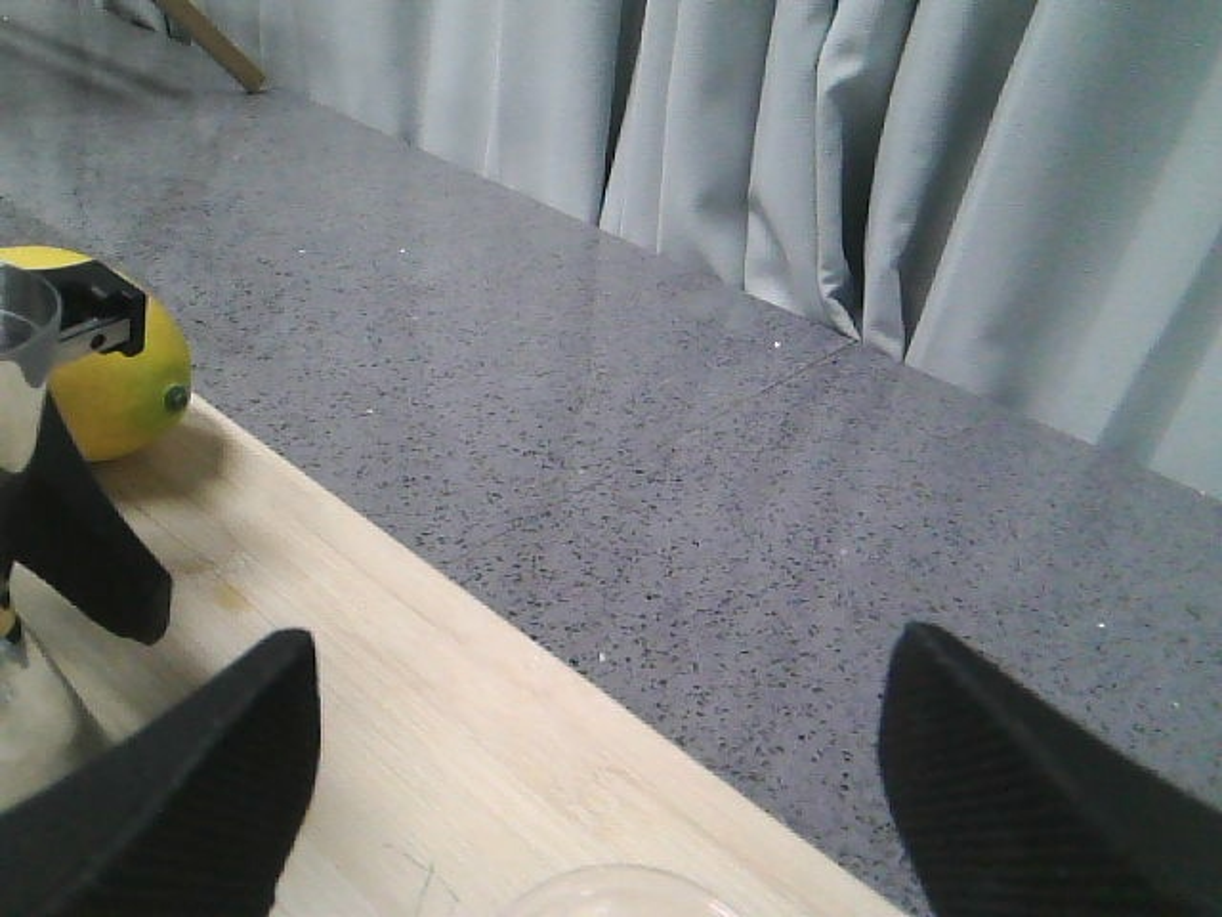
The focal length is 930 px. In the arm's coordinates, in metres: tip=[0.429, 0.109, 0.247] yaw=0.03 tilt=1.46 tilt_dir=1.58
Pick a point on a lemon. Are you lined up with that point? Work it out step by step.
Lemon: pixel (117, 400)
Where the gripper would land if lowered vertically: below the image
Offset right in the image ≈ -0.137 m
Offset up in the image ≈ 0.159 m
Image right, in the arm's axes = (cos(yaw), sin(yaw)) = (cos(0.03), sin(0.03)) = (1.000, 0.030)
Image up, in the arm's axes = (-sin(yaw), cos(yaw)) = (-0.030, 1.000)
Move = offset right × image right + offset up × image up = -0.137 × (1.000, 0.030) + 0.159 × (-0.030, 1.000) = (-0.142, 0.155) m
Goal = tip + move = (0.429, 0.109) + (-0.142, 0.155) = (0.287, 0.264) m
Length of the move = √((-0.142)² + 0.155²) = 0.210 m
Lined up (within 0.02 m)? 0.210 ≥ 0.02, so no
